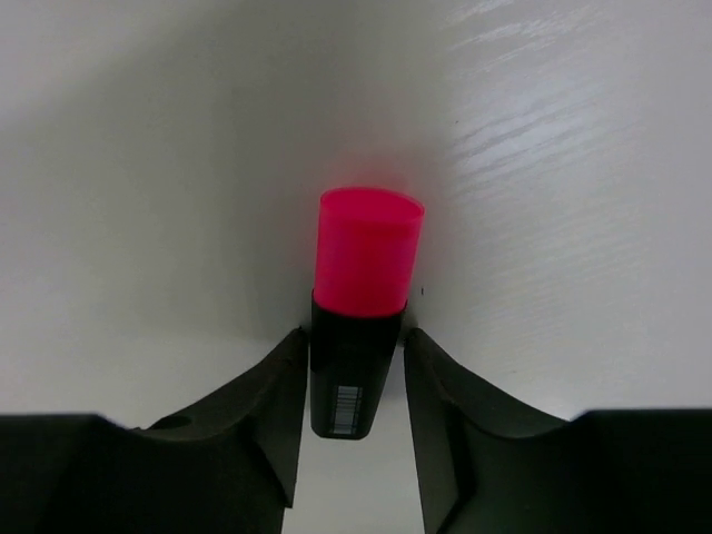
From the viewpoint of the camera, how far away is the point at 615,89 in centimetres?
9.8

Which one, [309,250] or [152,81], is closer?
[152,81]

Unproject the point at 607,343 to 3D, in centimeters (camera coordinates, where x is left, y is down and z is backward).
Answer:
(-8.4, 2.4, -15.0)

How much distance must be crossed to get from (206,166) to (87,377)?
10.5cm

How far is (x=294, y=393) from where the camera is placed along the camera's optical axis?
11.3cm

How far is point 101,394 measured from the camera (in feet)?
0.550

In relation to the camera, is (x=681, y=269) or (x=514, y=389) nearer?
(x=681, y=269)

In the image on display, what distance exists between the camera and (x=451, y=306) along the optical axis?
0.139 meters

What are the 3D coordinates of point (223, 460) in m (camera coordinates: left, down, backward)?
(0.018, 0.024, -0.056)

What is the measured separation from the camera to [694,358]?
0.155m

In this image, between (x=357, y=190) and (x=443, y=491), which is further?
(x=357, y=190)

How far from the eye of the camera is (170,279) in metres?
0.132

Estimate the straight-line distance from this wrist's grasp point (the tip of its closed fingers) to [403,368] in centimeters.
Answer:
2.3

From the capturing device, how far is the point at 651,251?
126 millimetres

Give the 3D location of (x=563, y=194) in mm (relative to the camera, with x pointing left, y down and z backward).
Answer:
(-52, -21, -115)

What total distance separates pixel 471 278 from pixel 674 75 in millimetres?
69

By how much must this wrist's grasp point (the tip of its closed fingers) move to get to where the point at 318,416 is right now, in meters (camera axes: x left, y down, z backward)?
(0.014, 0.030, -0.008)

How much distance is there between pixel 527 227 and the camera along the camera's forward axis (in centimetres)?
12.1

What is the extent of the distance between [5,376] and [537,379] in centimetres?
19.9

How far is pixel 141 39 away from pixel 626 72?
4.15 inches

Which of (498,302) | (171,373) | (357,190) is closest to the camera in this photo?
(357,190)

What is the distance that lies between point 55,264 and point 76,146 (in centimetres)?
4.2

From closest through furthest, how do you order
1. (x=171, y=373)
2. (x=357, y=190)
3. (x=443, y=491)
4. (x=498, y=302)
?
(x=443, y=491), (x=357, y=190), (x=498, y=302), (x=171, y=373)

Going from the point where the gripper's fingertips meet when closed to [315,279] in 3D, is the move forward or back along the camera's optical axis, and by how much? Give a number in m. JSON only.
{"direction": "back", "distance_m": 0.026}

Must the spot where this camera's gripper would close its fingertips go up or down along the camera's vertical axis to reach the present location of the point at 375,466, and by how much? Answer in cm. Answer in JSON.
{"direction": "down", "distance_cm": 6.8}

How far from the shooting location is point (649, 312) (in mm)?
141

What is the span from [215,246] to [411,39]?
0.245ft
